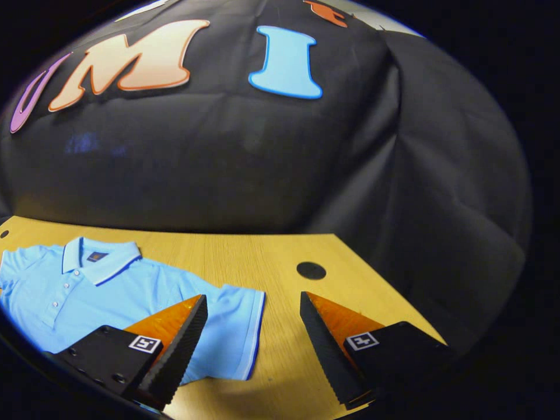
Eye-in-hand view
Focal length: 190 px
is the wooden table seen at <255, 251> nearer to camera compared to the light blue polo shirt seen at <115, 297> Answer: no
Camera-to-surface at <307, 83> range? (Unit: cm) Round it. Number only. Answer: 32
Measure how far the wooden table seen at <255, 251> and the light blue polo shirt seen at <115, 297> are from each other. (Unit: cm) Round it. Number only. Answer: 25
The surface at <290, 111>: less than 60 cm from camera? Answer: yes
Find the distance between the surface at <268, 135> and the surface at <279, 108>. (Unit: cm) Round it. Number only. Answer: 7
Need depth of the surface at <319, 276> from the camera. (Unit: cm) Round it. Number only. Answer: 29
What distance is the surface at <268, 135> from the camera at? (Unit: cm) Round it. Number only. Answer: 34
